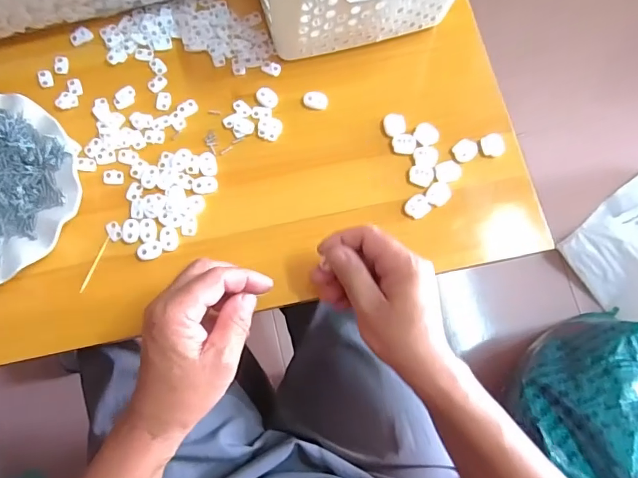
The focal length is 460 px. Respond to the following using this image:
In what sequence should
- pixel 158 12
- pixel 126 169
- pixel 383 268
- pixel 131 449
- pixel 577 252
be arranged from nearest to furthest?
pixel 131 449 → pixel 383 268 → pixel 126 169 → pixel 158 12 → pixel 577 252

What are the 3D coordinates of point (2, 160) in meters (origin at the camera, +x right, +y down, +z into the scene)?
(-0.291, -0.073, 0.404)

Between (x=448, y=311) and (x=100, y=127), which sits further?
(x=448, y=311)

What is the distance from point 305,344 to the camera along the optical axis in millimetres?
499

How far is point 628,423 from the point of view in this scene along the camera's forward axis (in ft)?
2.034

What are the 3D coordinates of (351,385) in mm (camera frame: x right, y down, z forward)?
(33, 155, 479)

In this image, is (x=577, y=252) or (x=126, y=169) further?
(x=577, y=252)

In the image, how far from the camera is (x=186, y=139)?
44.2cm

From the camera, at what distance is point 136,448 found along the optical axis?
284mm

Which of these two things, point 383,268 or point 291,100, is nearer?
point 383,268

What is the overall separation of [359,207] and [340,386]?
0.190 m

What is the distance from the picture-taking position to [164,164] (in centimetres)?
43.3

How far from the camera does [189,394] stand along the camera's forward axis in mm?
289

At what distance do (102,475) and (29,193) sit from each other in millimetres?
260

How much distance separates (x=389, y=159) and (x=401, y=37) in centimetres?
13.6

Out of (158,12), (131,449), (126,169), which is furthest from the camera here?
(158,12)

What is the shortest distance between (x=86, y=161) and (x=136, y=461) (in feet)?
0.917

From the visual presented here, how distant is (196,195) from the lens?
42.7 cm

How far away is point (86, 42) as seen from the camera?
18.33 inches

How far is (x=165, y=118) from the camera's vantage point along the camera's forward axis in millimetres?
447

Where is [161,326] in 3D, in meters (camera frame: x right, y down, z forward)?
(-0.105, 0.058, 0.293)

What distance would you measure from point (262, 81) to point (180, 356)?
296mm

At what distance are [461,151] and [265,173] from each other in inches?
7.43
